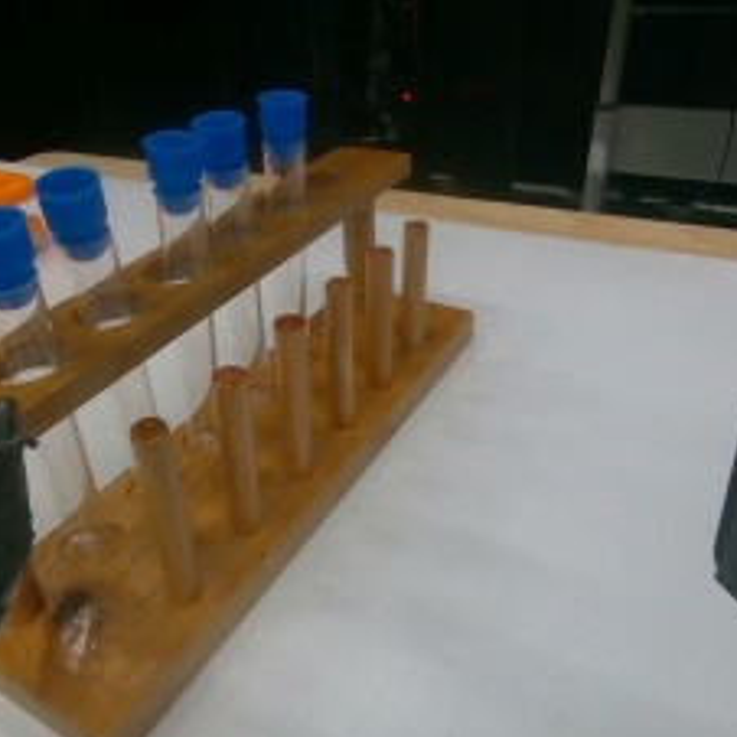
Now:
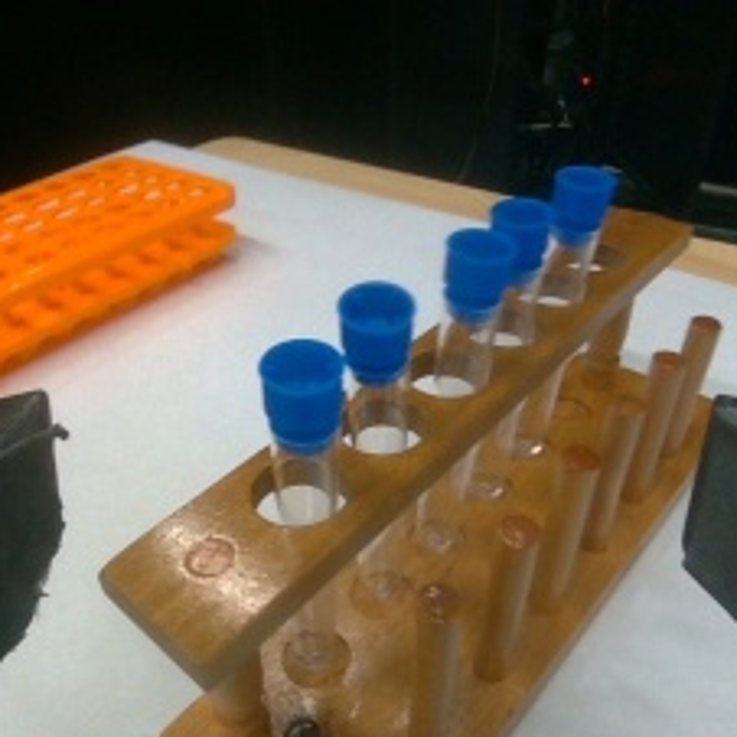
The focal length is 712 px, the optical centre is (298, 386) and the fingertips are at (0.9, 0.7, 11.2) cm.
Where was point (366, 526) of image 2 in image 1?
[85, 378]
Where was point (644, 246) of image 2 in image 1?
[362, 170]
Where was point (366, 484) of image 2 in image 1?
[86, 348]
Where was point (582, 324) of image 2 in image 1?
[301, 228]
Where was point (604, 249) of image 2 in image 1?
[329, 174]
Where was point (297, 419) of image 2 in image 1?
out of view
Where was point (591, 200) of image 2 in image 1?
[286, 114]
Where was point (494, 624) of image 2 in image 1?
[233, 477]
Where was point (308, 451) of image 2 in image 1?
[3, 302]
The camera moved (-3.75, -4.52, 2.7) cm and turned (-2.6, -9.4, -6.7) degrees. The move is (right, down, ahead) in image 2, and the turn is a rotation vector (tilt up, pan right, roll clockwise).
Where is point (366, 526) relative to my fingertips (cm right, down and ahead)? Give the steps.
Match in image 1: (85, 378)
Lens distortion: small
Without the rotation = (85, 378) rotated by (2.6, 9.4, 6.7) degrees = (211, 329)
Shift in y = 329 - 526 = -197 px
Pixels from centre = 329 - 386 = -57 px
Depth = (focal length * move down - pixels from centre * move ahead) / shift = (712 * (-4.52) - (-57) * 2.7) / (-197) = (-3218.24 - (-153.9)) / (-197) = -3064.34 / (-197) = 15.6 cm
Right of the camera = (x - centre x) * depth / focal length = (366 - 298) * 15.6 / 712 = 1.5 cm
Down from the camera = (y - centre y) * depth / focal length = (526 - 386) * 15.6 / 712 = 3.1 cm
From the fingertips = (right, down, depth) - fingertips = (1.5, 3.1, 15.6) - (0.9, 0.7, 11.2) = (0.6, 2.4, 4.4) cm
Between the fingers? no
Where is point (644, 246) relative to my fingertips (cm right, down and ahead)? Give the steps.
Match in image 1: (362, 170)
Lens distortion: small
Without the rotation = (362, 170) rotated by (2.6, 9.4, 6.7) degrees = (513, 143)
Shift in x = 513 - 644 = -131 px
Pixels from centre = 513 - 298 = 215 px
Depth = (focal length * move right - pixels from centre * move ahead) / shift = (712 * (-3.75) - 215 * 2.7) / (-131) = (-2670 - 580.5) / (-131) = -3250.5 / (-131) = 24.8 cm
Right of the camera = (x - centre x) * depth / focal length = (644 - 298) * 24.8 / 712 = 12.1 cm
Down from the camera = (y - centre y) * depth / focal length = (246 - 386) * 24.8 / 712 = -4.9 cm
From the fingertips = (right, down, depth) - fingertips = (12.1, -4.9, 24.8) - (0.9, 0.7, 11.2) = (11.2, -5.6, 13.6) cm
Between the fingers? no
